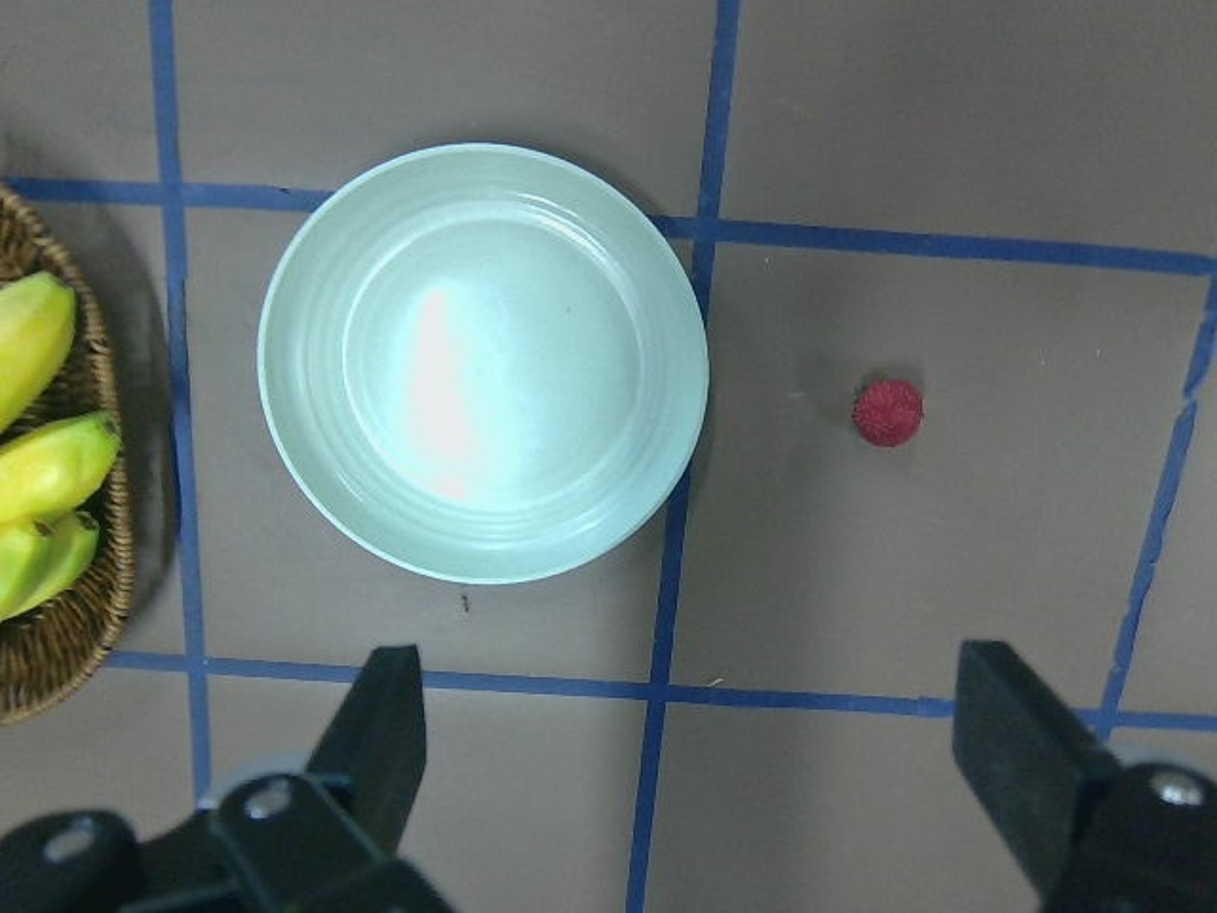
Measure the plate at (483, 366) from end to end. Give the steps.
Actual size ≈ 19.7 cm
Edge pixels: (323, 204), (642, 523)
Apparent size = sqrt((642 - 323)^2 + (523 - 204)^2) = 451 px
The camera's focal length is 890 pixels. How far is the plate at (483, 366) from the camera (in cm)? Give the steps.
Distance from the camera = focal length * actual size / apparent size = 890 * 19.7 / 451 = 38.9 cm
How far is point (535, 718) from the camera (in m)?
0.47
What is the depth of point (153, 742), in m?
0.48
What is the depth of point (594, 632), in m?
0.46
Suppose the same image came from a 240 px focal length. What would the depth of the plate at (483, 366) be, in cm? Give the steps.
Distance from the camera = focal length * actual size / apparent size = 240 * 19.7 / 451 = 10.5 cm
